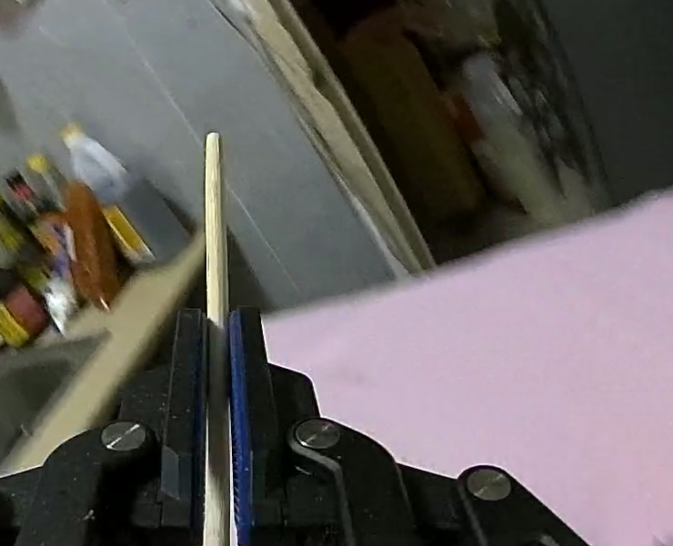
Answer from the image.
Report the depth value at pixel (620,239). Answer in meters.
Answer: 0.391m
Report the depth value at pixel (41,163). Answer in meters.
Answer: 0.829m
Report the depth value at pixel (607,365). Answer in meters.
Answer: 0.319m
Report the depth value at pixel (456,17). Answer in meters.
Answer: 1.716m
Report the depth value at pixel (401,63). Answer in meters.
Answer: 1.511m
